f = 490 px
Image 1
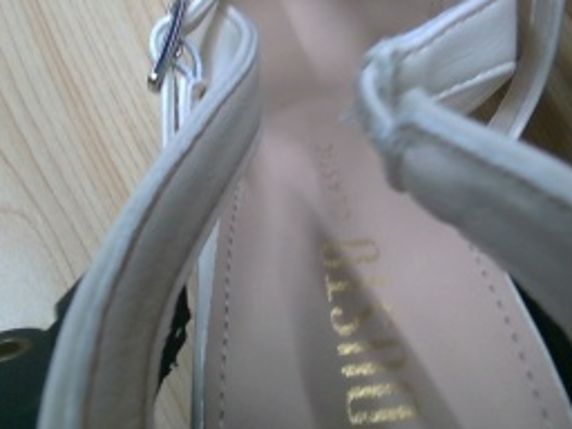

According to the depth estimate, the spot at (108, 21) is 0.161 m from the camera.
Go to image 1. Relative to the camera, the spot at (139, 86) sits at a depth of 0.153 m.
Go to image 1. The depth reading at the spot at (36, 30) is 0.160 m.
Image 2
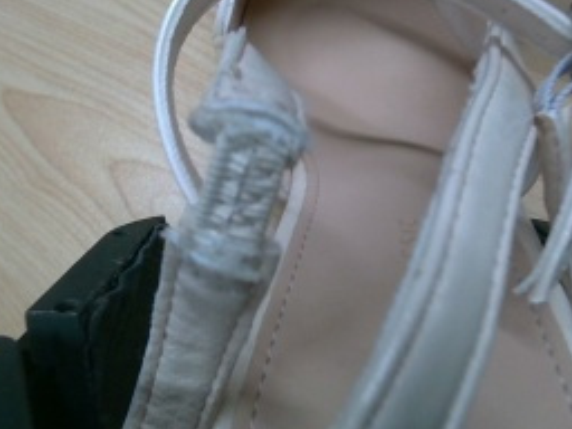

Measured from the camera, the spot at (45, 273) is 0.141 m away.
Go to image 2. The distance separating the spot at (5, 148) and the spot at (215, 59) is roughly 0.076 m.
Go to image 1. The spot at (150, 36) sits 0.156 m from the camera.
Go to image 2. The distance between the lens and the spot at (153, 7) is 0.187 m.
